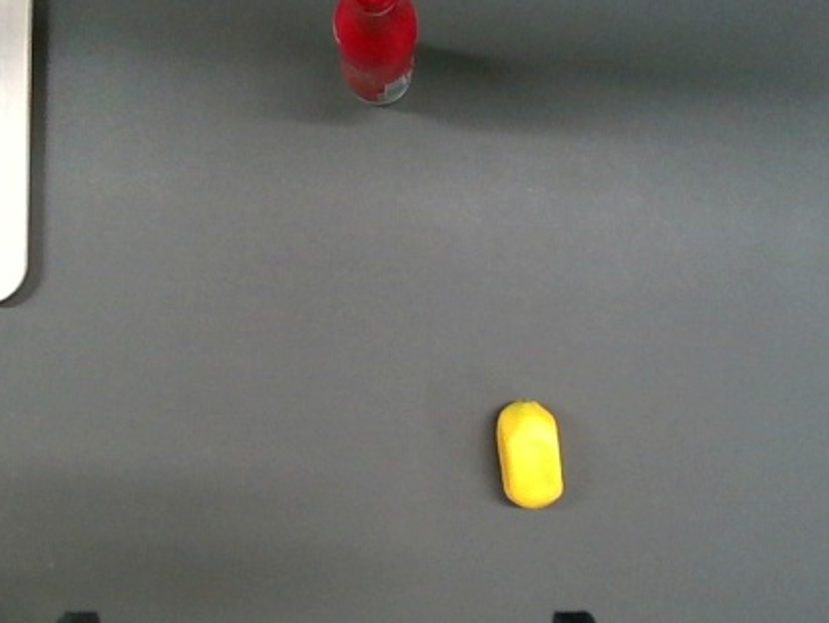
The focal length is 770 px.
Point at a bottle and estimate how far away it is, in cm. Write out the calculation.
Location: (377, 24)
Edge pixels: (334, 27), (417, 27)
Span in pixels = 417 - 334 = 83 px
True span ~ 5.0 cm
Depth = focal length * true span / span in pixels = 770 * 5.0 / 83 = 46.4 cm
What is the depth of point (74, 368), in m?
0.606
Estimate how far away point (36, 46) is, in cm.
58.0
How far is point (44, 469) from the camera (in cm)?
61.5
